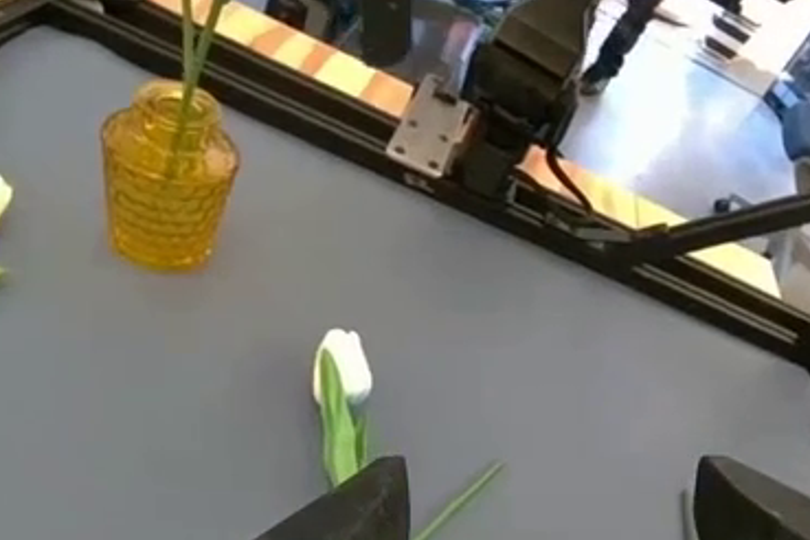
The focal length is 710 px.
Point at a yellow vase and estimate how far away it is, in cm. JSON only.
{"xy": [170, 161], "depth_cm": 39.0}
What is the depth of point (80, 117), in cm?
49.5
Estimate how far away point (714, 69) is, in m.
4.509
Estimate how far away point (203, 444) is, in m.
0.370
